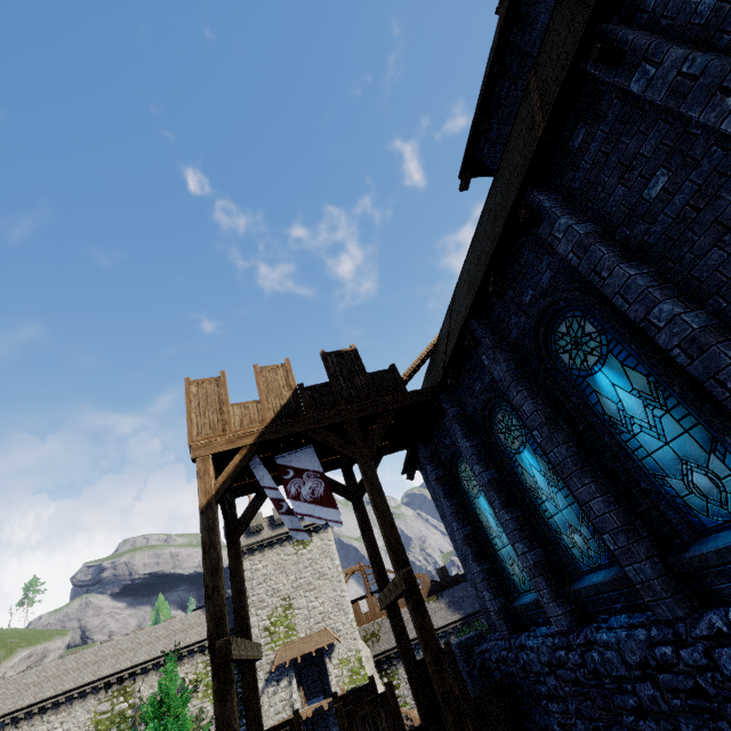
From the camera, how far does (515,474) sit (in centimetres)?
862

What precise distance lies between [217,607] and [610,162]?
1002 cm

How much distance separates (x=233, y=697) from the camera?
639cm

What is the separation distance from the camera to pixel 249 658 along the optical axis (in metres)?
7.71

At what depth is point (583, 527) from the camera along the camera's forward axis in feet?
23.0

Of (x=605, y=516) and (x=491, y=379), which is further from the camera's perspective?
(x=491, y=379)

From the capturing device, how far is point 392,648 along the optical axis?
116 ft

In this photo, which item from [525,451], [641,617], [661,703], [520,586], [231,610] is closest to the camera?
[661,703]

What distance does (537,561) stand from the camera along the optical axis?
804cm

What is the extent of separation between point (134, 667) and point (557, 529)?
43.8 metres

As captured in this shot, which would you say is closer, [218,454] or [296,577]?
[218,454]

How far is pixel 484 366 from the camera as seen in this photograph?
8875 millimetres

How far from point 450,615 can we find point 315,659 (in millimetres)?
13461

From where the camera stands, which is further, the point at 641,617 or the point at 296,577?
the point at 296,577

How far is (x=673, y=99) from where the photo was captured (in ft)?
12.7

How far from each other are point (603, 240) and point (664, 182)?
2.88 ft

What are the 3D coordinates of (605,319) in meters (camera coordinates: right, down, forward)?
(3.67, -0.71, 5.58)

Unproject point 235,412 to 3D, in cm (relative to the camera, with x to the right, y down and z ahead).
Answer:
(-352, 129, 991)

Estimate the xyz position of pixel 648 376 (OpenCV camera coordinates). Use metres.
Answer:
(4.04, 0.16, 5.22)

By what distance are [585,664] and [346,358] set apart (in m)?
8.80

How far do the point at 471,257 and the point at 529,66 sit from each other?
497 cm

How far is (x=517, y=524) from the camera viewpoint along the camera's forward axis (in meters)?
8.50

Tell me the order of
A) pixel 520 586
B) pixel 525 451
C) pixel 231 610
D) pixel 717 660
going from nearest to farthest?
pixel 717 660
pixel 525 451
pixel 520 586
pixel 231 610
